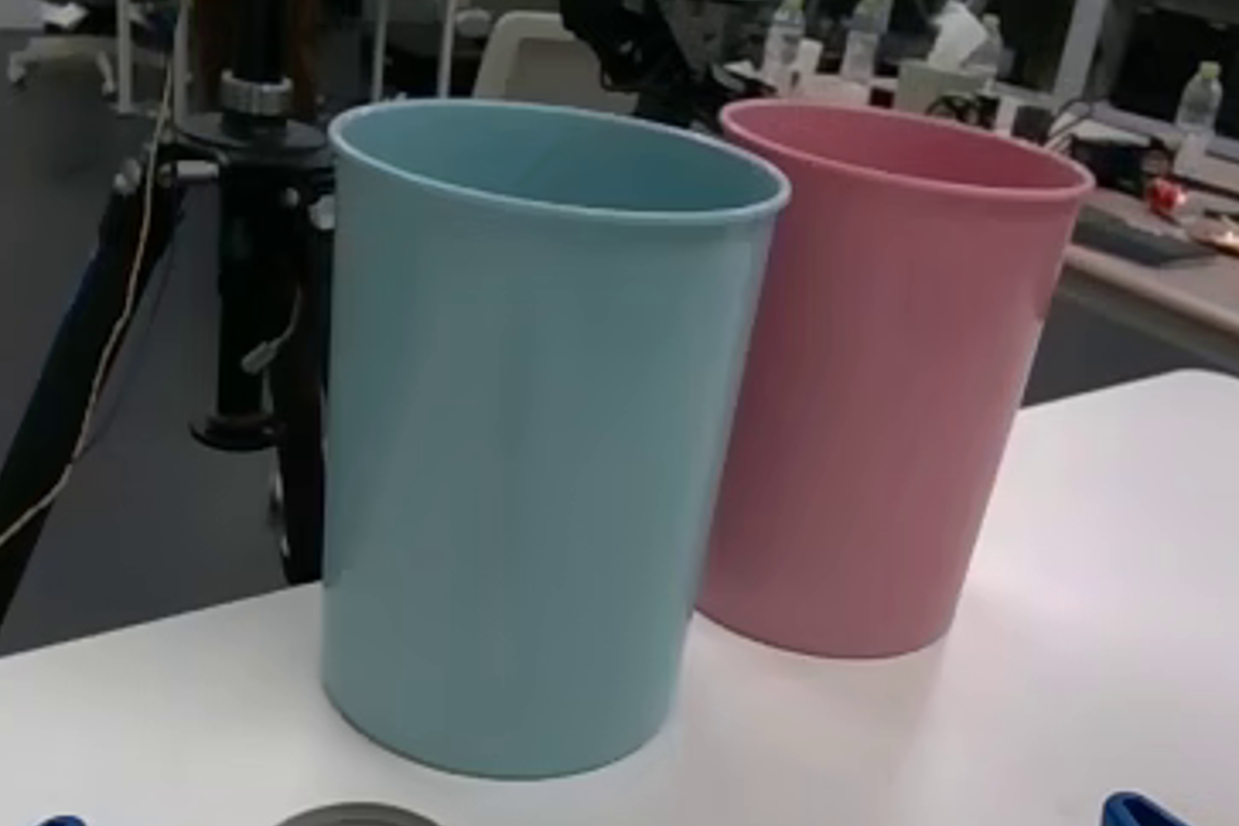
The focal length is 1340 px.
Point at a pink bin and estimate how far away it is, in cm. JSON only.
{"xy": [902, 312], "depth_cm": 53.8}
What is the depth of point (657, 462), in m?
0.46
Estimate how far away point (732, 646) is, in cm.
61.4
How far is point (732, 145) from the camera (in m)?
0.56
